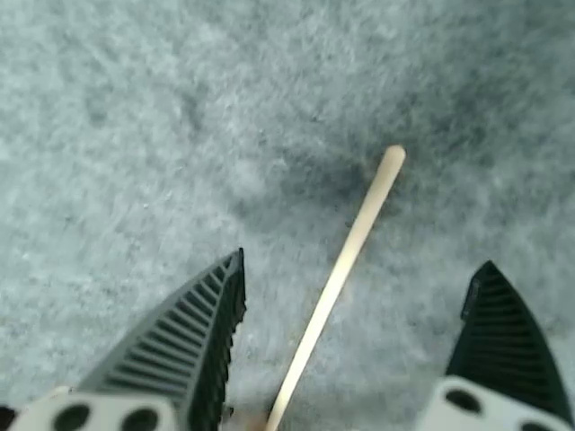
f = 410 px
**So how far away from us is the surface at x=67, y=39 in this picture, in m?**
0.133 m.

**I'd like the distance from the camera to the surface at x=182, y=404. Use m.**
0.077 m.

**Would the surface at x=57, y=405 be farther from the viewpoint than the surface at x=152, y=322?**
No.

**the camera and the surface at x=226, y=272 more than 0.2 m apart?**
No.

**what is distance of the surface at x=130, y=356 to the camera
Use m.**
0.087 m.

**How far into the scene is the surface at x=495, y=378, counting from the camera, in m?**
0.071 m.

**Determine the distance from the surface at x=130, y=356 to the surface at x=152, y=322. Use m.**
0.009 m.

